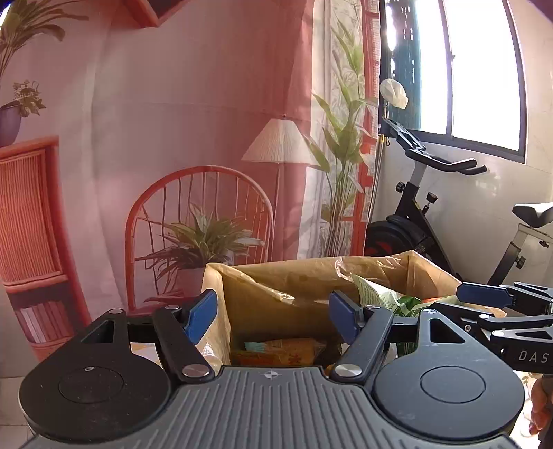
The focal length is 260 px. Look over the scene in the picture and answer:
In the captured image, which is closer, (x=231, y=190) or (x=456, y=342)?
(x=456, y=342)

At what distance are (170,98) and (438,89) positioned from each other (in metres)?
1.556

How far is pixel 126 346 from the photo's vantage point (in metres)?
0.065

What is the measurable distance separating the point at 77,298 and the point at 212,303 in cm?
52.6

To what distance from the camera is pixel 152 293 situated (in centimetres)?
58.1

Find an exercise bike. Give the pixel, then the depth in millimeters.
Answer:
(410, 205), 1102 millimeters

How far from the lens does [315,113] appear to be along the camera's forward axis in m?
0.707

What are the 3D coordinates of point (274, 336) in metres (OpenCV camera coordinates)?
(0.005, 0.141, 0.335)

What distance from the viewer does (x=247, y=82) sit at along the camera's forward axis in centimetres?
55.3

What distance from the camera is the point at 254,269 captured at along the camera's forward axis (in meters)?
0.322

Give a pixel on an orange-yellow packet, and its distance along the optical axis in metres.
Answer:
[277, 351], 0.309 metres

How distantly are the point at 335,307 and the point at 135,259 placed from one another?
1.728ft

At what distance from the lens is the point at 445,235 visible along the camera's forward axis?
119.4 centimetres

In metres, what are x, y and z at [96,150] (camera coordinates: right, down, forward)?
(-0.344, -0.163, 0.407)

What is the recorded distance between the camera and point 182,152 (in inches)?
20.55

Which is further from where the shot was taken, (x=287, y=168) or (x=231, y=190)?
(x=287, y=168)

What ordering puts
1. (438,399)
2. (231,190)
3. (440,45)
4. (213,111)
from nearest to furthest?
1. (438,399)
2. (213,111)
3. (231,190)
4. (440,45)

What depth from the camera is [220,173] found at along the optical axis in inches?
23.33

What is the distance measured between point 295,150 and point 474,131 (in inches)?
46.72
